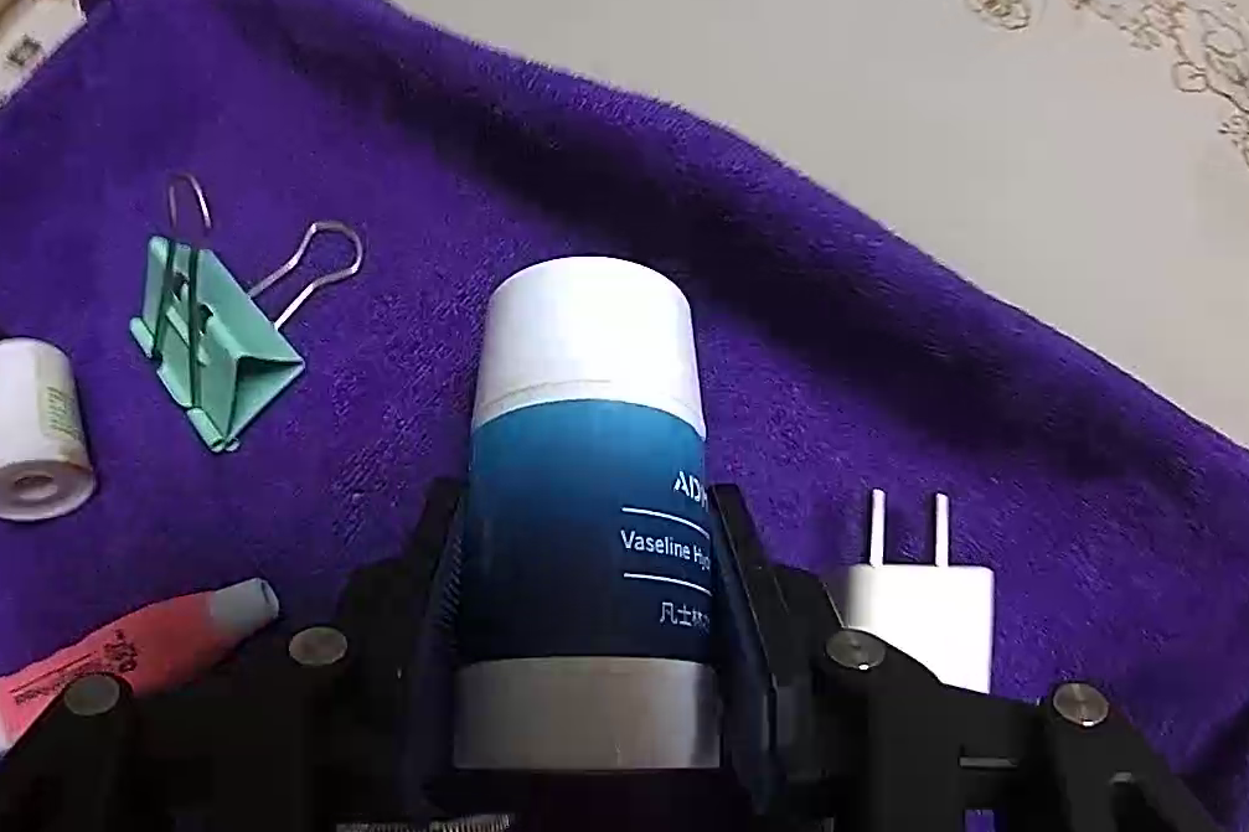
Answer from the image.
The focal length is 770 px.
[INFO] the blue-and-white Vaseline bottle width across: 3.6cm
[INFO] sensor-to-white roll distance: 12.5cm
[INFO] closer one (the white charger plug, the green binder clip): the white charger plug
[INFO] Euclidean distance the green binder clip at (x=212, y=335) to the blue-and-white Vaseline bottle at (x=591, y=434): 8.2cm
